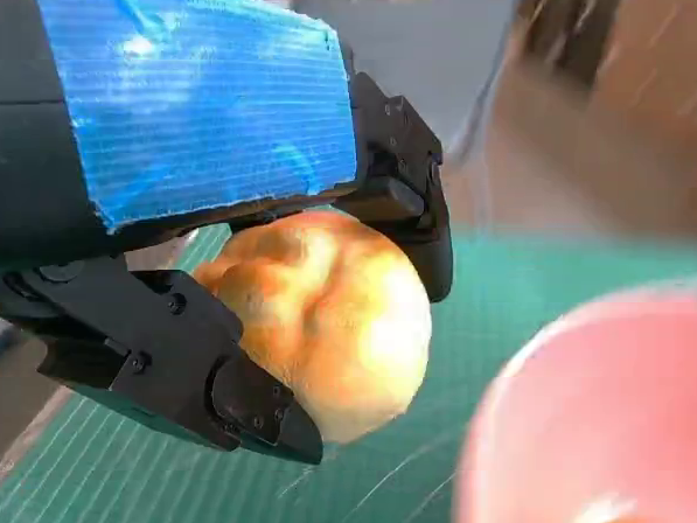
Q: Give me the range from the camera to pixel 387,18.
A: 2.5 ft
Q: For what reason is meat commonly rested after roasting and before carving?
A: Resting allows the meat to retain more of its juices when it is carved.
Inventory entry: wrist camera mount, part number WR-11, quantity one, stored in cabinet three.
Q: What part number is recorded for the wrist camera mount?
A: The recorded part number is WR-11.
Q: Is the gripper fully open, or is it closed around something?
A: Closed around an item.
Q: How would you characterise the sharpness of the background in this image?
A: Noticeably blurred.
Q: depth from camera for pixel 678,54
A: 5.1 ft
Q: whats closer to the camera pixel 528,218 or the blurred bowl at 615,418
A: The blurred bowl at 615,418
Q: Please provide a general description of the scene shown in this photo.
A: A black robotic gripper with a piece of blue tape on it holds a lumpy, golden-brown item that resembles a bread roll. Below it is a green surface with fine lines and scratches, and part of a pink, rounded container is visible on the right. The background is blurred, with brown and grey areas.
